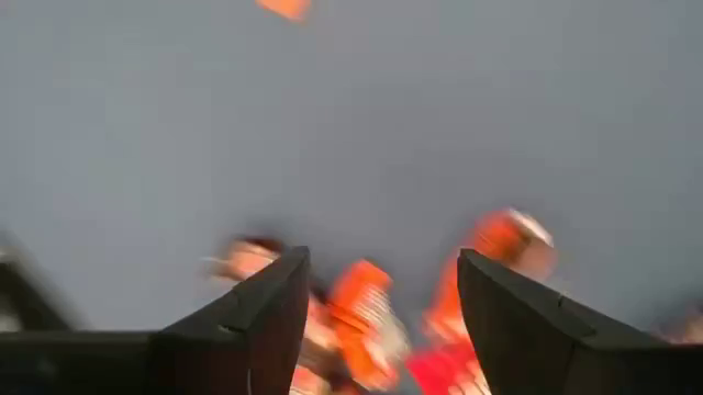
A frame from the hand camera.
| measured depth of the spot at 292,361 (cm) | 8.6 |
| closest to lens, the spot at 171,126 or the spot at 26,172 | spot at 171,126 |
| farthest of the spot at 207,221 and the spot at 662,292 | spot at 207,221 |
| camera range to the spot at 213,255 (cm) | 23.4 |
